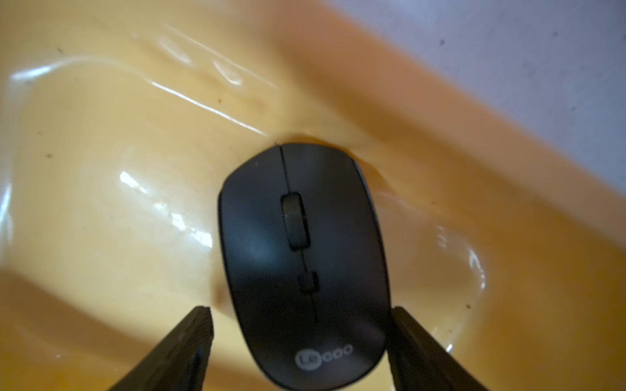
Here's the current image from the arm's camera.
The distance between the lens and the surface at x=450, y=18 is 8.5 centimetres.
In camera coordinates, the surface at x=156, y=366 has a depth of 6.8 centimetres.
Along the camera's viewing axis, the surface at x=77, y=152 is 8.8 centimetres out.
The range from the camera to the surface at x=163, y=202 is 9.5 centimetres.
